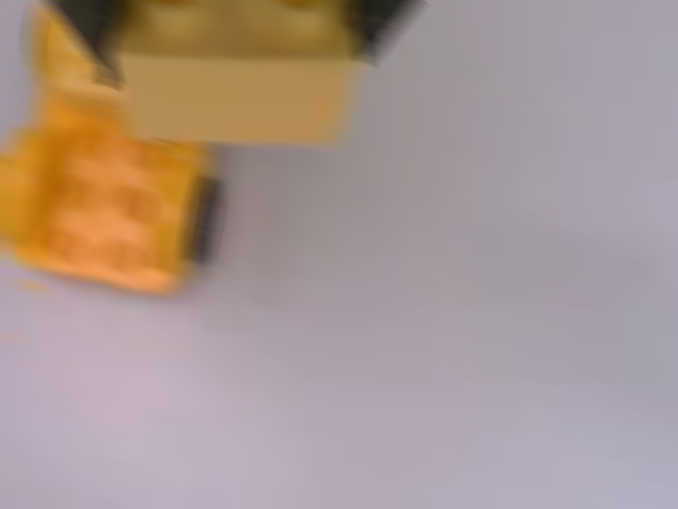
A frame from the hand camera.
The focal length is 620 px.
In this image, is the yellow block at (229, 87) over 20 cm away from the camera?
No
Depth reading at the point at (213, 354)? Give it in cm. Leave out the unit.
19.2
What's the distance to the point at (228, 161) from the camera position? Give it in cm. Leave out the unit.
20.0
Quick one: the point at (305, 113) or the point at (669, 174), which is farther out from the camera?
point at (669, 174)
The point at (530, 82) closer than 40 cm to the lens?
Yes
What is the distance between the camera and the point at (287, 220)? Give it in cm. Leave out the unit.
20.0
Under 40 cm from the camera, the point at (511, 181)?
Yes
